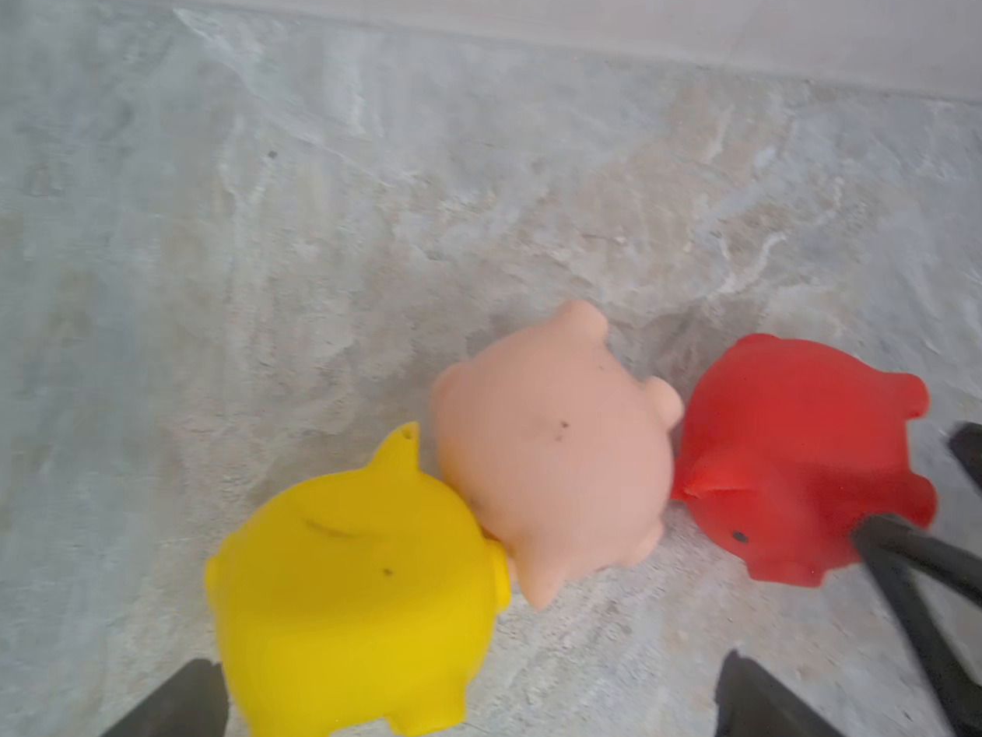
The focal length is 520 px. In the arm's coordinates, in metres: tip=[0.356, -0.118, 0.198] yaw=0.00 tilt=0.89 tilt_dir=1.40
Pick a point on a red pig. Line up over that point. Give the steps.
Red pig: at (794, 464)
Spot straight below the gripper: (424, 647)
Error right in the picture ≈ 0.171 m
Error up in the picture ≈ 0.068 m
Picture right, in the arm's axes = (cos(yaw), sin(yaw)) = (cos(0.00), sin(0.00)) = (1.000, 0.000)
Picture up, in the arm's axes = (-sin(yaw), cos(yaw)) = (0.000, 1.000)
Move = error right × picture right + error up × picture up = 0.171 × (1.000, 0.000) + 0.068 × (0.000, 1.000) = (0.171, 0.068) m
Target = tip + move = (0.356, -0.118) + (0.171, 0.068) = (0.527, -0.050) m
Length of the move = √(0.171² + 0.068²) = 0.184 m
Lined up before the move (within 0.02 m)? 0.184 ≥ 0.02, so no
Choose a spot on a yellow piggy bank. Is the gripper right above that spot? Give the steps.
Yellow piggy bank: at (359, 591)
Spot straight below the gripper: (424, 647)
Error right in the picture ≈ -0.023 m
Error up in the picture ≈ 0.016 m
Picture right, in the arm's axes = (cos(yaw), sin(yaw)) = (cos(0.00), sin(0.00)) = (1.000, 0.000)
Picture up, in the arm's axes = (-sin(yaw), cos(yaw)) = (0.000, 1.000)
Move = error right × picture right + error up × picture up = -0.023 × (1.000, 0.000) + 0.016 × (0.000, 1.000) = (-0.023, 0.016) m
Target = tip + move = (0.356, -0.118) + (-0.023, 0.016) = (0.333, -0.102) m
Length of the move = √((-0.023)² + 0.016²) = 0.028 m
Lined up (within 0.02 m)? 0.028 ≥ 0.02, so no
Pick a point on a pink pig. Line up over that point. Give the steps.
Pink pig: at (551, 431)
Spot straight below the gripper: (424, 647)
Error right in the picture ≈ 0.049 m
Error up in the picture ≈ 0.073 m
Picture right, in the arm's axes = (cos(yaw), sin(yaw)) = (cos(0.00), sin(0.00)) = (1.000, 0.000)
Picture up, in the arm's axes = (-sin(yaw), cos(yaw)) = (0.000, 1.000)
Move = error right × picture right + error up × picture up = 0.049 × (1.000, 0.000) + 0.073 × (0.000, 1.000) = (0.049, 0.073) m
Target = tip + move = (0.356, -0.118) + (0.049, 0.073) = (0.405, -0.045) m
Length of the move = √(0.049² + 0.073²) = 0.088 m
Lined up before the move (within 0.02 m)? 0.088 ≥ 0.02, so no
